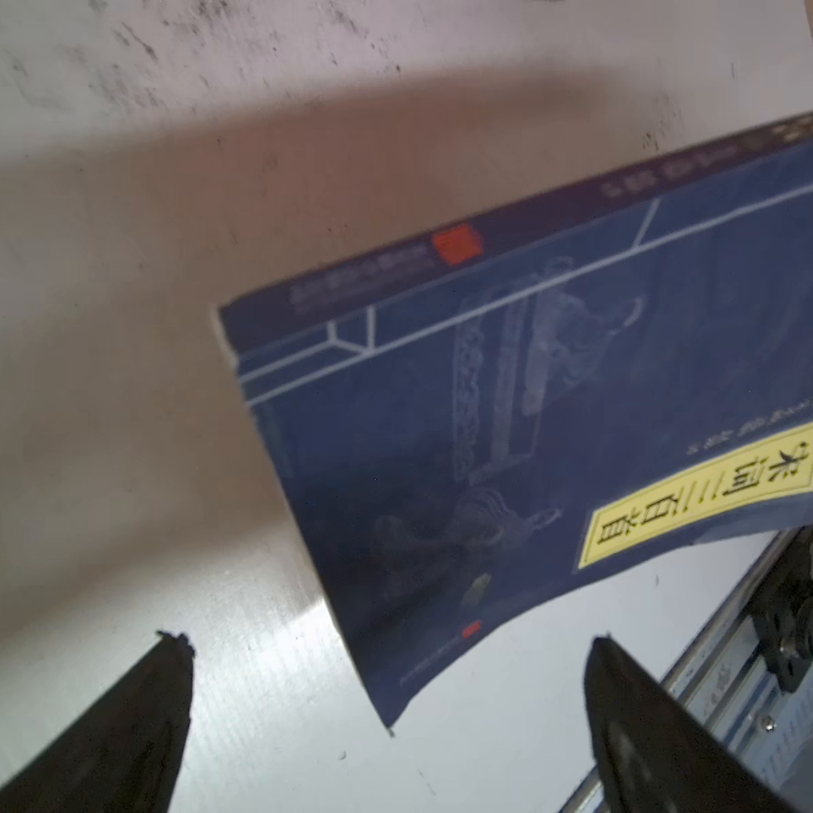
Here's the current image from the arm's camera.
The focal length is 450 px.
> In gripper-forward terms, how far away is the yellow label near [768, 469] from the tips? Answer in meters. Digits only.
0.066
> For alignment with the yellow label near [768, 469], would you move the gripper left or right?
right
